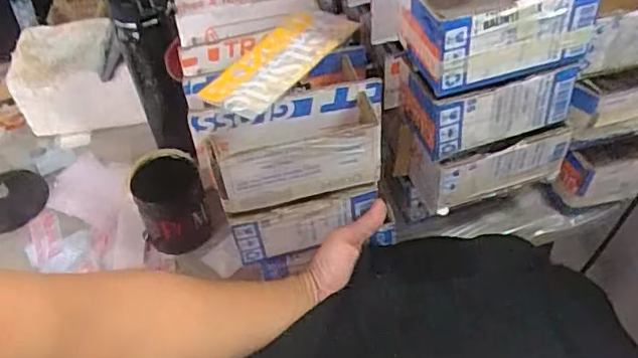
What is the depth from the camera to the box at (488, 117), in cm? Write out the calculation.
Edge pixels: (400, 105), (569, 105)
Physical size across the line of sight ~ 17.6 cm
Size in the image = 569 - 400 = 169 px
Focal length ~ 590 px
Distance from the camera = focal length * physical size / size in the image = 590 * 17.6 / 169 = 61.4 cm
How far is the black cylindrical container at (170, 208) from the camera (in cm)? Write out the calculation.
Edge pixels: (156, 151), (185, 253)
Physical size across the line of sight ~ 13.4 cm
Size in the image = sqrt((185 - 156)**2 + (253 - 151)**2) = 106 px
Distance from the camera = focal length * physical size / size in the image = 590 * 13.4 / 106 = 74.6 cm
